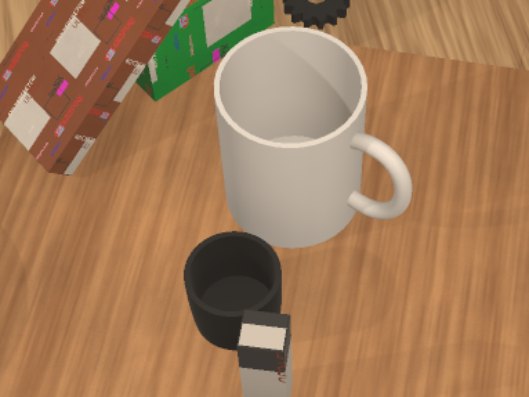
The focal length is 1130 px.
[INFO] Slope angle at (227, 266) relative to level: 87 degrees
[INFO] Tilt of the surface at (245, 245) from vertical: 1 degree
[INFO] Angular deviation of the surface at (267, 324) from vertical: 90 degrees
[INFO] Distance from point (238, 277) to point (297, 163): 0.094 m
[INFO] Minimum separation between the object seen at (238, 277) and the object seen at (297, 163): 0.021 m
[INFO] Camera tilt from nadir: 33 degrees
